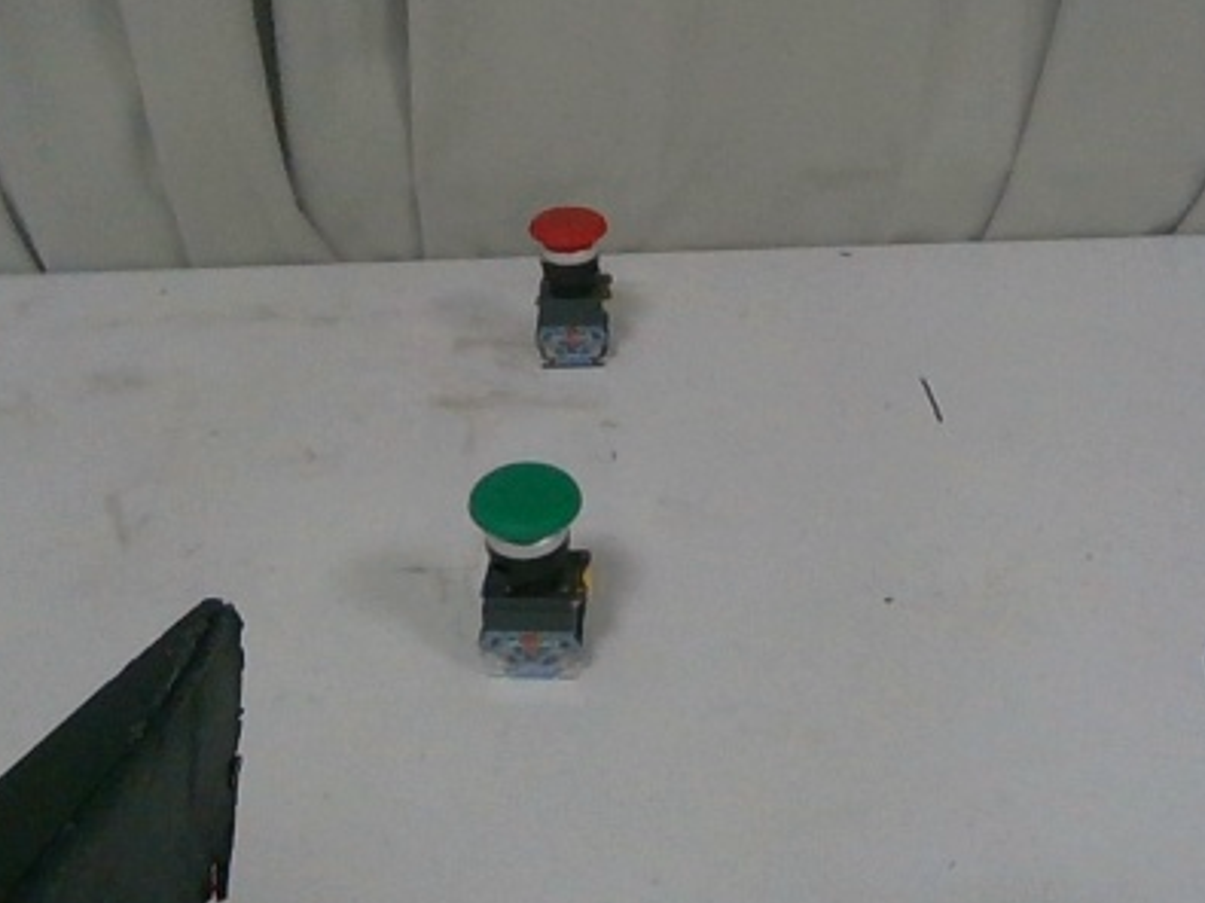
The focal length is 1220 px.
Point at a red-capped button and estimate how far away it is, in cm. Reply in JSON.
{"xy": [568, 227], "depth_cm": 59.0}
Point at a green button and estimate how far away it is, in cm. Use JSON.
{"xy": [526, 501], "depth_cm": 41.7}
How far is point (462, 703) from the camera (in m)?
0.435
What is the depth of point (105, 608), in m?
0.483
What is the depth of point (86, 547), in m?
0.514
